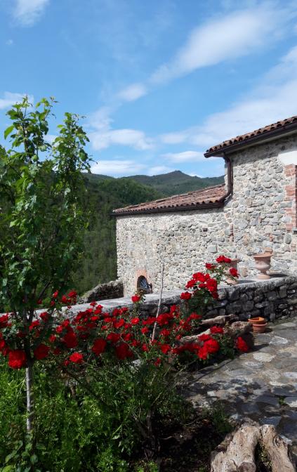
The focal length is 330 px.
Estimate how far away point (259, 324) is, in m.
5.66
